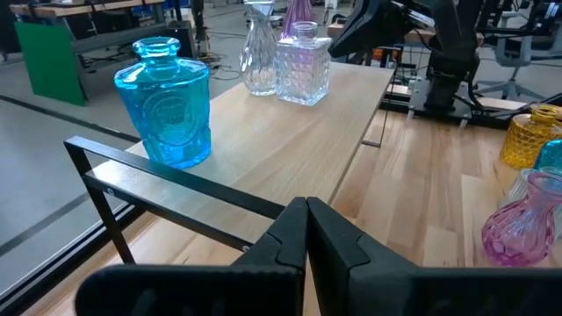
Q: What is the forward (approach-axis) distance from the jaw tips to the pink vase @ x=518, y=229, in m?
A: That'd be 0.161 metres.
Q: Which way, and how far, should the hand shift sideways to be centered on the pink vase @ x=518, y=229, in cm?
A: For the pink vase @ x=518, y=229: 24.0 centimetres to the right.
